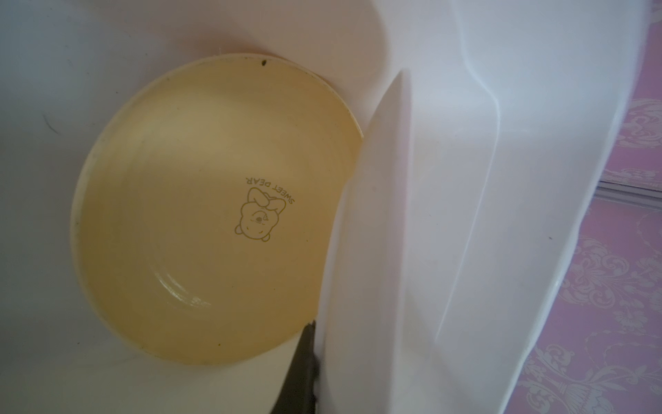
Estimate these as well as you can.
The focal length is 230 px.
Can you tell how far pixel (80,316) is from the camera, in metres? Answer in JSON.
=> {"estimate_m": 0.148}
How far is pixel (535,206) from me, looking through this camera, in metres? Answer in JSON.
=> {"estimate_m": 0.137}
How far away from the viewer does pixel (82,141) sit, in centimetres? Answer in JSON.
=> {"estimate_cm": 12.7}
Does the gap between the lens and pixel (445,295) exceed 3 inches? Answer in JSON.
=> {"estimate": true}
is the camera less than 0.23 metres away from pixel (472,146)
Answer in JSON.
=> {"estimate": true}
